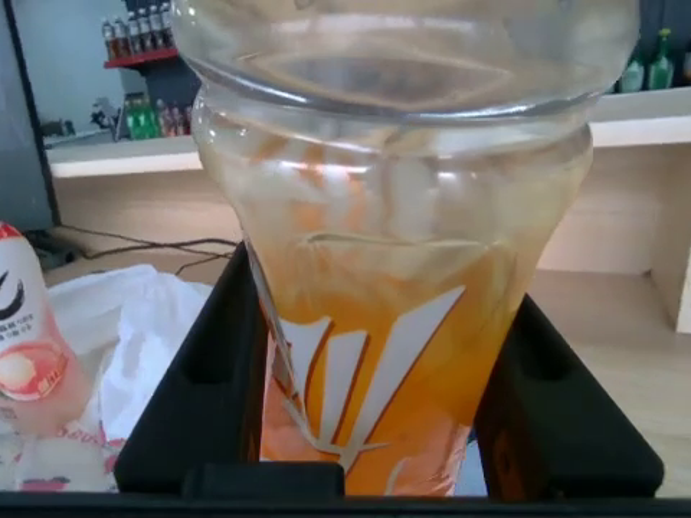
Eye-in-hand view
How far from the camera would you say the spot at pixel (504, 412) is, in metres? 0.081 m
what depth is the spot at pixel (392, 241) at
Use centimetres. 7.2 cm
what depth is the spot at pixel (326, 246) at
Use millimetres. 73 mm
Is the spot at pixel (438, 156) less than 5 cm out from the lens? no
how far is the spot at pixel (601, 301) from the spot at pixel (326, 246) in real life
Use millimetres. 452 mm
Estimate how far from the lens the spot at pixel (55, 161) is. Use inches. 23.2 in
